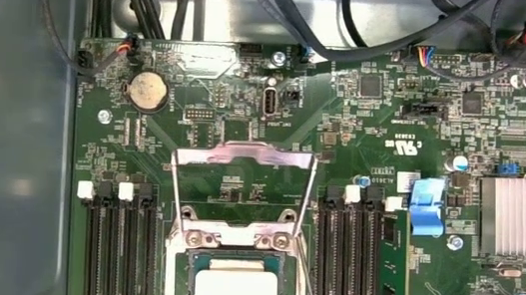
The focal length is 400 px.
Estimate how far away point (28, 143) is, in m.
0.171
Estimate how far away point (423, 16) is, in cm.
23.6
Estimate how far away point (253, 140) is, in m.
0.217
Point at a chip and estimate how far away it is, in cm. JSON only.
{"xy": [370, 83], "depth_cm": 22.0}
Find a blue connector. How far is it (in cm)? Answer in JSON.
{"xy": [425, 202], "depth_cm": 21.4}
